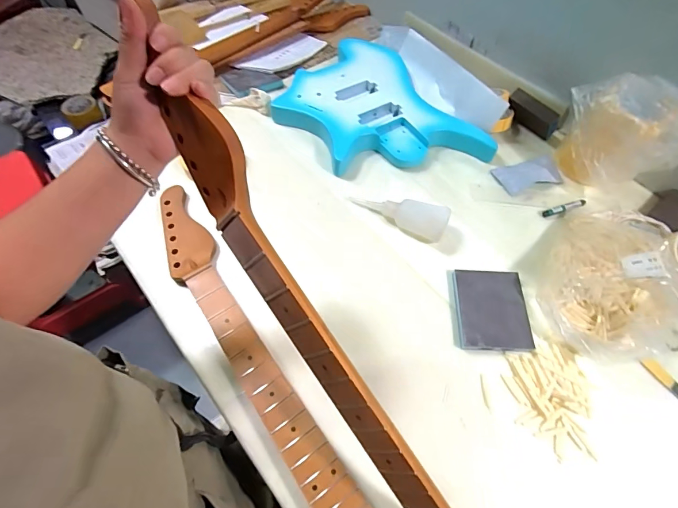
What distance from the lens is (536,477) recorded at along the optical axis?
0.441m

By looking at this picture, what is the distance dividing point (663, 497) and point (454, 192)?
1.616ft

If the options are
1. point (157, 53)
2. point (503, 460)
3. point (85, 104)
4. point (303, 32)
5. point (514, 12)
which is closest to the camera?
point (157, 53)

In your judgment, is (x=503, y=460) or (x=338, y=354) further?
(x=503, y=460)

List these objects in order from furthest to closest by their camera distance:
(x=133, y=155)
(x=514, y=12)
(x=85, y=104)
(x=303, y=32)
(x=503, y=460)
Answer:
(x=85, y=104), (x=514, y=12), (x=303, y=32), (x=503, y=460), (x=133, y=155)

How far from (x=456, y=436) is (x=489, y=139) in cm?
49.1

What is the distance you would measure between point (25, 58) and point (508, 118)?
1.591 meters

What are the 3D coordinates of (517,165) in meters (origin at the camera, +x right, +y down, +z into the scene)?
(0.332, -0.163, 0.692)

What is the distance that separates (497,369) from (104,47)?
166.1 cm

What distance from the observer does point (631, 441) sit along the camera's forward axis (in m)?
0.457

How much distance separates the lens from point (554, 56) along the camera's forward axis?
104.6cm

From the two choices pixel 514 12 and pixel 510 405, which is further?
pixel 514 12

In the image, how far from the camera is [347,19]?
0.992m

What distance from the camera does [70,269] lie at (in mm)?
385

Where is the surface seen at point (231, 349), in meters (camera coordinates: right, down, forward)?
(-0.136, 0.122, 0.495)

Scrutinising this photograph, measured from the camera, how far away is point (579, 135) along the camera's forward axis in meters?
0.618

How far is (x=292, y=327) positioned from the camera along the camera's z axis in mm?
337

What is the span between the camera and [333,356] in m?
0.320

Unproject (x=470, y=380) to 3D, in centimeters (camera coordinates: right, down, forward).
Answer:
(17.4, 16.7, 49.2)

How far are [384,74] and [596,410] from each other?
0.684 metres

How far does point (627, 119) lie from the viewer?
557 mm

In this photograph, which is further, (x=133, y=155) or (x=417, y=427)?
(x=417, y=427)

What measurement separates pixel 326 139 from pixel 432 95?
25.8cm
